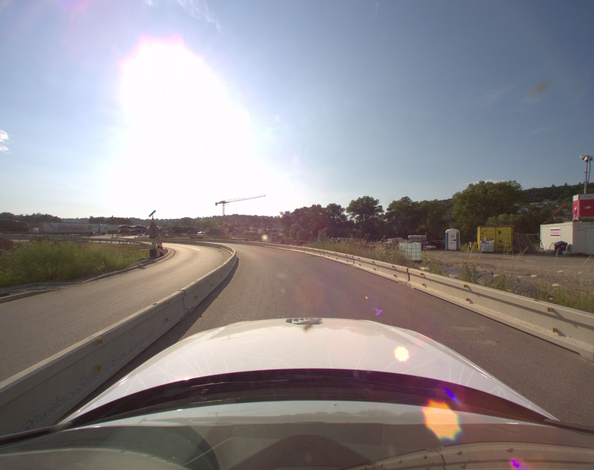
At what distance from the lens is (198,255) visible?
1902 centimetres

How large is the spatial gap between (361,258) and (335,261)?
292 cm

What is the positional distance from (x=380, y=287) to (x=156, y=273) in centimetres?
964

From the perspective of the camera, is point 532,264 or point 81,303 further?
point 532,264

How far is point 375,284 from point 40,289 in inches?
427

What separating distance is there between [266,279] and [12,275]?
9109 mm

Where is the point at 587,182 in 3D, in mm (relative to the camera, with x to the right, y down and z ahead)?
(24353, -4312, 18908)

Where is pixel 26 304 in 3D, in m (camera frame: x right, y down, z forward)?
(-7.01, 1.77, 5.67)

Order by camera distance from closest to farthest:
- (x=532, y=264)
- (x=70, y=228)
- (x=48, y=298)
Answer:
(x=48, y=298)
(x=532, y=264)
(x=70, y=228)

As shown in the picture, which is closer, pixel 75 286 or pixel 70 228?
pixel 75 286

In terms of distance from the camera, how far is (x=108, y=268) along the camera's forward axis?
35.6 feet

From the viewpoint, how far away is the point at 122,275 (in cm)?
993

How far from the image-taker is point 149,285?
7500mm

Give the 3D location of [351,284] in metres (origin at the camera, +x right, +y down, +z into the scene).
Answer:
(1.52, 1.51, 6.72)

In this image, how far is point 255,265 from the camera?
1163 cm

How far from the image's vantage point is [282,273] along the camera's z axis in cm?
895

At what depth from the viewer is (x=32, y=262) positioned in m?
8.55

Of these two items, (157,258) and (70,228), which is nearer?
(157,258)

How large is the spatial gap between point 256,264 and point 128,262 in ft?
21.1

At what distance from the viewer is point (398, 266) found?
22.3ft

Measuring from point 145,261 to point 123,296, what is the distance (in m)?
10.6

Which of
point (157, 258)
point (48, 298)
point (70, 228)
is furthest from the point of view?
point (70, 228)

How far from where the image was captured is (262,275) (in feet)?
27.8
